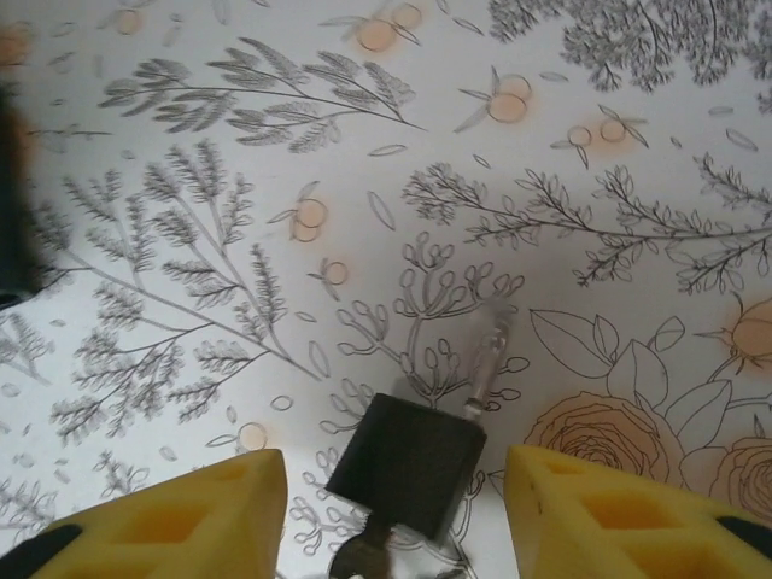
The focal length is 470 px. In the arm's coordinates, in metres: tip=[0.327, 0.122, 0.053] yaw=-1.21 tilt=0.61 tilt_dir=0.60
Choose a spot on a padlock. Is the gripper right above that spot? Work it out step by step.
Padlock: pixel (408, 465)
Going straight down, the gripper lands at: (405, 453)
Error right in the picture ~ 0.000 m
Error up in the picture ~ -0.002 m
Picture right, in the arm's axes = (cos(yaw), sin(yaw)) = (cos(-1.21), sin(-1.21)) = (0.353, -0.936)
Picture up, in the arm's axes = (-sin(yaw), cos(yaw)) = (0.936, 0.353)
Move = error right * picture right + error up * picture up = 0.000 * (0.353, -0.936) + (-0.002) * (0.936, 0.353) = (-0.002, -0.001) m
New position = tip + move = (0.327, 0.122) + (-0.002, -0.001) = (0.325, 0.121) m
Distance to move = sqrt((-0.002)**2 + (-0.001)**2) = 0.002 m
Lined up (within 0.02 m)? 0.002 < 0.02, so yes
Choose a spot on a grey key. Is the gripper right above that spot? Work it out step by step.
Grey key: pixel (361, 556)
Going straight down, the gripper lands at: (405, 453)
Error right in the picture ~ -0.013 m
Error up in the picture ~ -0.027 m
Picture right, in the arm's axes = (cos(yaw), sin(yaw)) = (cos(-1.21), sin(-1.21)) = (0.353, -0.936)
Picture up, in the arm's axes = (-sin(yaw), cos(yaw)) = (0.936, 0.353)
Move = error right * picture right + error up * picture up = -0.013 * (0.353, -0.936) + (-0.027) * (0.936, 0.353) = (-0.030, 0.003) m
New position = tip + move = (0.327, 0.122) + (-0.030, 0.003) = (0.297, 0.125) m
Distance to move = sqrt((-0.030)**2 + 0.003**2) = 0.030 m
Lined up (within 0.02 m)? 0.030 >= 0.02, so no
